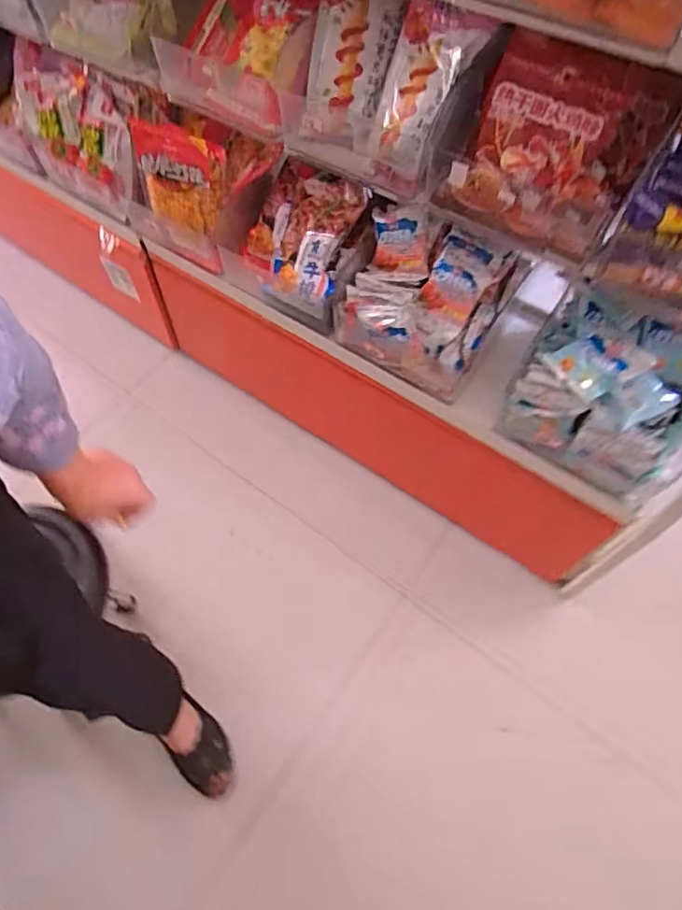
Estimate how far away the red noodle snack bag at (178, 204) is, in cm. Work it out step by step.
Endpoints: (132, 119), (219, 270)
Actual span: about 30.8 cm
Apparent span = sqrt((219 - 132)^2 + (270 - 119)^2) = 174 px
Focal length: about 590 px
Depth = focal length * actual span / apparent span = 590 * 30.8 / 174 = 104.4 cm
